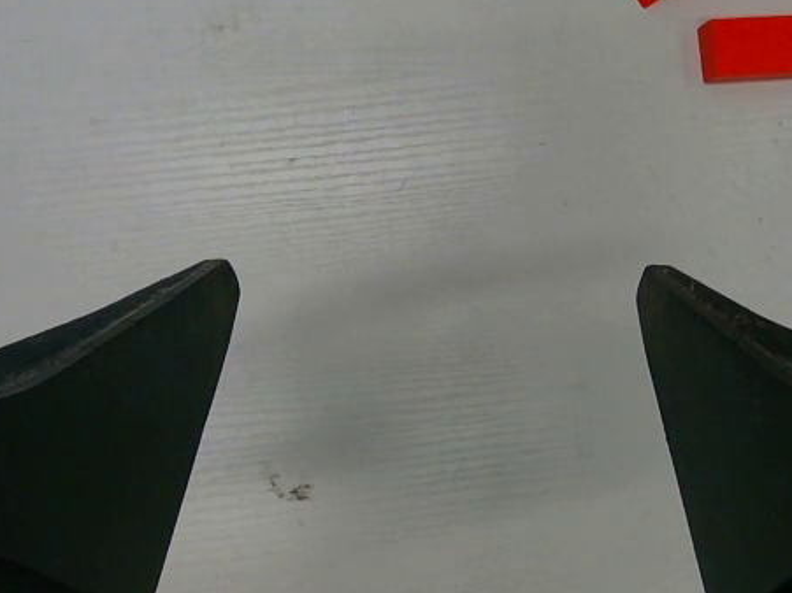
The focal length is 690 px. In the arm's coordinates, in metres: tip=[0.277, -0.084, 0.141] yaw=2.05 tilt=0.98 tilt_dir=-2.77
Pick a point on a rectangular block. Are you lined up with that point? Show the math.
Rectangular block: pixel (740, 48)
Where the gripper would land, going straight down: (397, 271)
Gap right in the image ≈ 0.141 m
Gap up in the image ≈ 0.094 m
Image right, in the arm's axes = (cos(yaw), sin(yaw)) = (cos(2.05), sin(2.05)) = (-0.461, 0.887)
Image up, in the arm's axes = (-sin(yaw), cos(yaw)) = (-0.887, -0.461)
Move = gap right × image right + gap up × image up = 0.141 × (-0.461, 0.887) + 0.094 × (-0.887, -0.461) = (-0.148, 0.082) m
Target = tip + move = (0.277, -0.084) + (-0.148, 0.082) = (0.129, -0.002) m
Distance to move = √((-0.148)² + 0.082²) = 0.169 m
Lined up (within 0.02 m)? 0.169 ≥ 0.02, so no
